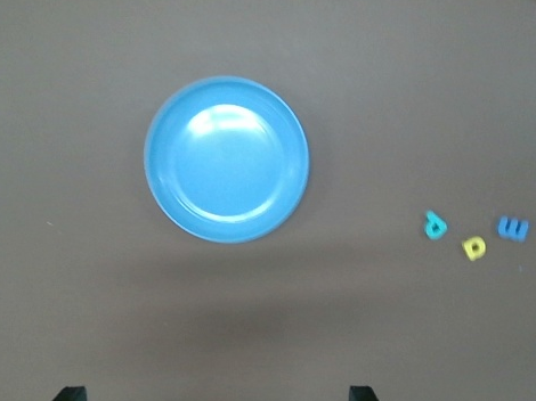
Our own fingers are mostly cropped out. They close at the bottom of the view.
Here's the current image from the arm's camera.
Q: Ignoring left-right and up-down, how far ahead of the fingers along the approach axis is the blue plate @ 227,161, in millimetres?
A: ~396 millimetres.
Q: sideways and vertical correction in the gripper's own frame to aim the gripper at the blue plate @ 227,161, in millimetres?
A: 15 millimetres to the left and 113 millimetres up.
